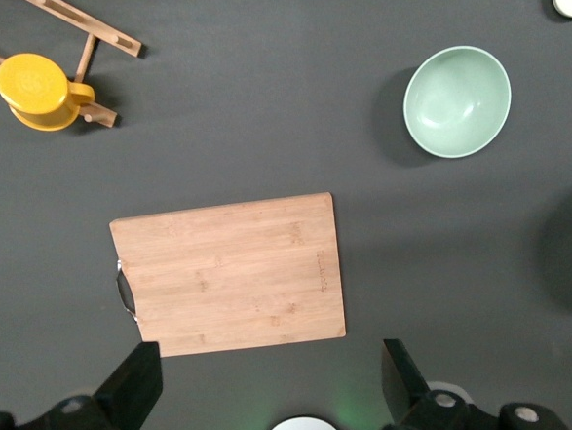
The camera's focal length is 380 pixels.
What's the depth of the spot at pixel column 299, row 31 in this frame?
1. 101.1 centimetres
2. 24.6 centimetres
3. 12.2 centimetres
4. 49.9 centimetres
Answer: 4
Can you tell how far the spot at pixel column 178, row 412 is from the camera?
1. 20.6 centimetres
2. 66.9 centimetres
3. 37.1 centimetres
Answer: 2
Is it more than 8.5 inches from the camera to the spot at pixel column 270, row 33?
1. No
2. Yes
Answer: 2
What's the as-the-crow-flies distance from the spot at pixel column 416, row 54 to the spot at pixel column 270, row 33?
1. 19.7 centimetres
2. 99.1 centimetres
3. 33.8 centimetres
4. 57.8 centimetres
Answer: 1
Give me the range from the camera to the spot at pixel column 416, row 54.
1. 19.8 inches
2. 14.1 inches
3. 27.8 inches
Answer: 1
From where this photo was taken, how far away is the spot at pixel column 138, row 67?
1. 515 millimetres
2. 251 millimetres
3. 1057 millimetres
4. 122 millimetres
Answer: 1
